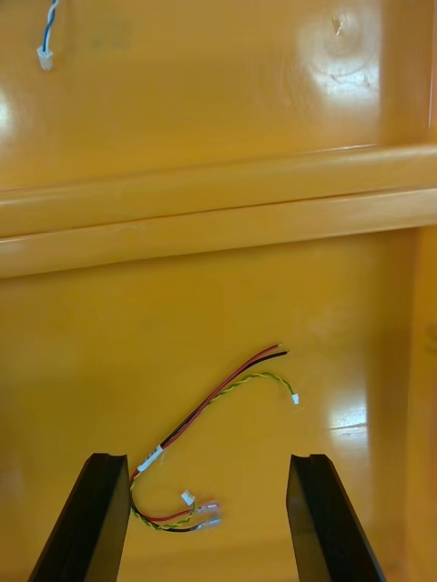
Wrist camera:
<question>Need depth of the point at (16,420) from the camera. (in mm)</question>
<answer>227</answer>
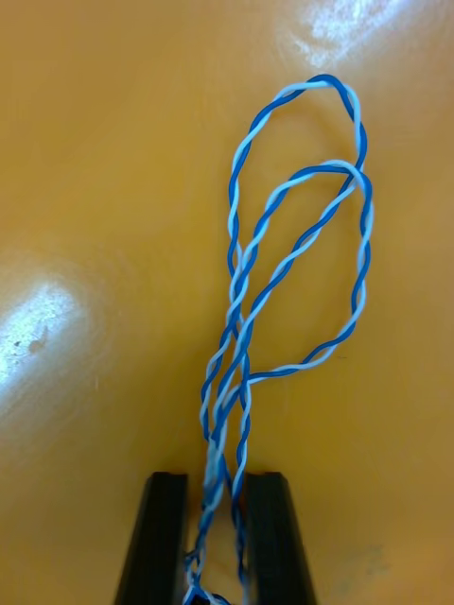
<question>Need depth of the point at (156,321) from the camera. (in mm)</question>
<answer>89</answer>
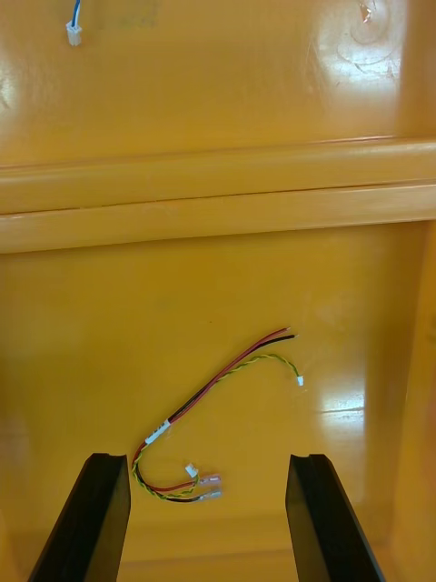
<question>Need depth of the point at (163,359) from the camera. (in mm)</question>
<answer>232</answer>
